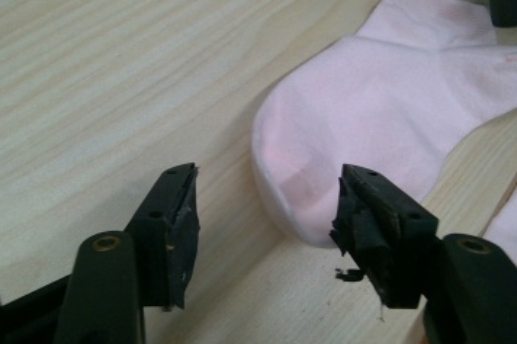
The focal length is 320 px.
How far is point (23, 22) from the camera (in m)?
0.136
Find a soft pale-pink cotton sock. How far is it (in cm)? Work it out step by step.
Pixel: (378, 105)
Opposite edges: (337, 42), (439, 170)
Apparent size = sqrt((439 - 337)**2 + (170 - 42)**2) = 164 px
Real size ~ 8.1 cm
Depth = focal length * real size / apparent size = 320 * 8.1 / 164 = 15.8 cm
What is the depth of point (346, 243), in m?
0.091
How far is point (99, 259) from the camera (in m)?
0.062
